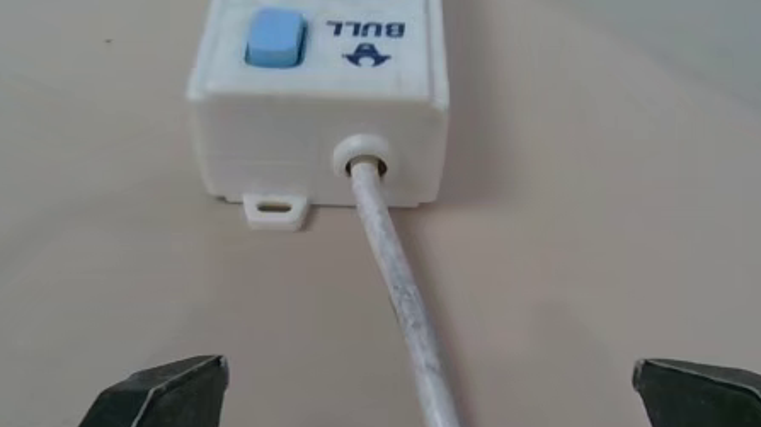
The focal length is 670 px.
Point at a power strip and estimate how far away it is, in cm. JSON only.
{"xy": [317, 74], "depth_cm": 15.5}
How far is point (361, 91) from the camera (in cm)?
15.2
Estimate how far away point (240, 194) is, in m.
0.172
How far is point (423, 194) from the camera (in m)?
0.174
